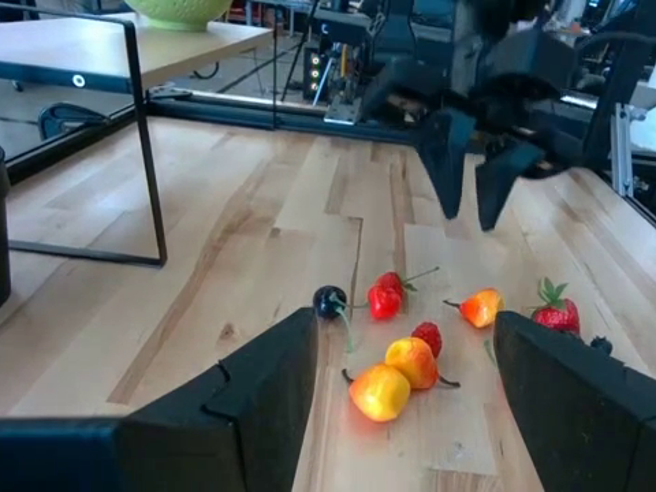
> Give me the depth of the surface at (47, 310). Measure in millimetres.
306
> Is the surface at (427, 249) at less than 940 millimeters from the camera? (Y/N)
Y.
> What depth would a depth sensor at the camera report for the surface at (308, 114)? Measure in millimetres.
732
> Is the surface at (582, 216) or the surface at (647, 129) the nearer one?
surface at (582, 216)
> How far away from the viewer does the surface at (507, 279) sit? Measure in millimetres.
398
